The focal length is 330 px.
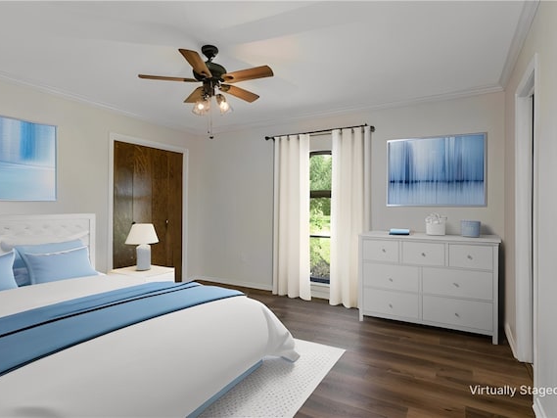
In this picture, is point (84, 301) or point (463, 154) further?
point (463, 154)

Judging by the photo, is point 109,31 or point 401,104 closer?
point 109,31

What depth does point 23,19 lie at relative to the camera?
2.18m

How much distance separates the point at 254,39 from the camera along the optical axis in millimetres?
2478

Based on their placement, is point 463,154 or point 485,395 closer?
point 485,395

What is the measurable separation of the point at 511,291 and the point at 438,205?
1166mm

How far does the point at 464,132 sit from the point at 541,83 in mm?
1778

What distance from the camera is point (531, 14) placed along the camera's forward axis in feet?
6.99

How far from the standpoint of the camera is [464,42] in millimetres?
2567

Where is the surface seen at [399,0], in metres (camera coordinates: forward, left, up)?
(2.05, -0.74, 1.27)

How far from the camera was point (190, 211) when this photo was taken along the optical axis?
5359 millimetres

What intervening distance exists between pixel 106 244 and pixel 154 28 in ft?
8.87

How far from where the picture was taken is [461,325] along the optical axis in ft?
10.7

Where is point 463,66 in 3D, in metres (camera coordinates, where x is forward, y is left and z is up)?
(2.99, -1.63, 1.26)

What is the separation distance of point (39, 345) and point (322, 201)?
12.1 feet

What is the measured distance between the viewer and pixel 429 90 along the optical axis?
3.60 m

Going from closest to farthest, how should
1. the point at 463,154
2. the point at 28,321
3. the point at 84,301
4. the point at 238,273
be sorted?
the point at 28,321
the point at 84,301
the point at 463,154
the point at 238,273

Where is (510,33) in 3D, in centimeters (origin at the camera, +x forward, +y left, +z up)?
(243, -166, 126)

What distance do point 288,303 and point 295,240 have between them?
0.86 metres

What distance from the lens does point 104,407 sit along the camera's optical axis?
54.4 inches

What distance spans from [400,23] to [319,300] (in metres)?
3.34

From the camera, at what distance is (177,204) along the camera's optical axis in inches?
203

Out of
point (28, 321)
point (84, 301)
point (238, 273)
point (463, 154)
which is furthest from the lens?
point (238, 273)
